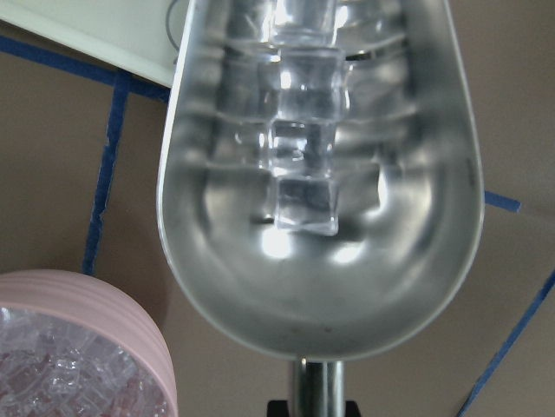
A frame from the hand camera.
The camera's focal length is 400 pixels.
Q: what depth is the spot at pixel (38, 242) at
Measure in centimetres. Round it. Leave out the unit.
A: 31
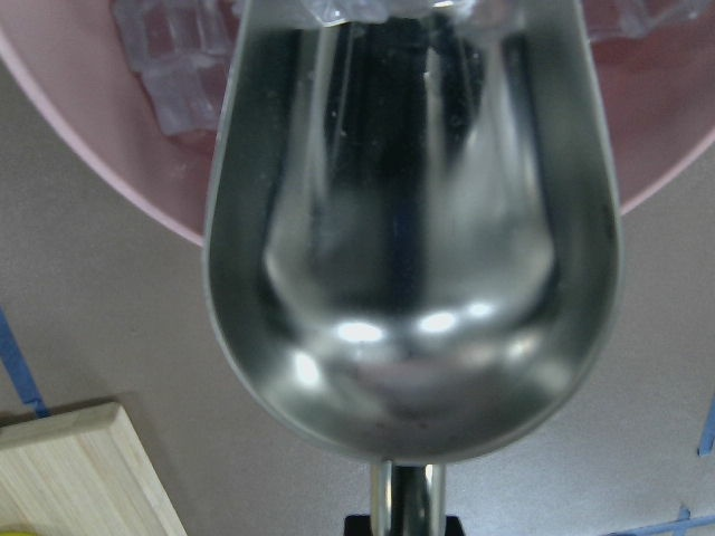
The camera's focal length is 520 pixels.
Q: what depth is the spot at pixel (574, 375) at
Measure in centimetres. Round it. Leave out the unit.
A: 13
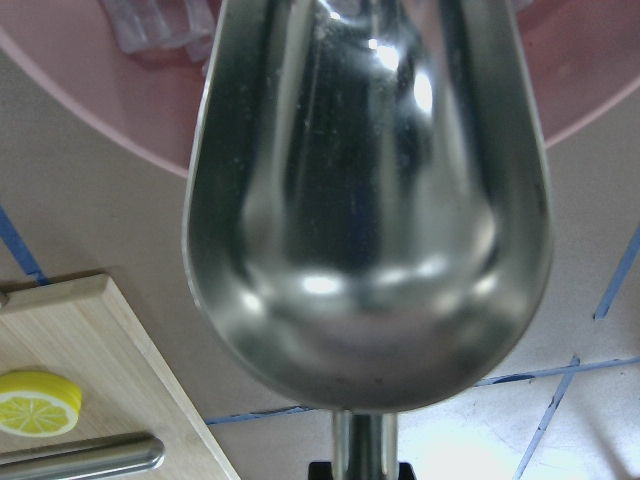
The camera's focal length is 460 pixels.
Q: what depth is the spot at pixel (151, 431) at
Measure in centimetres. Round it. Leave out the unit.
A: 37
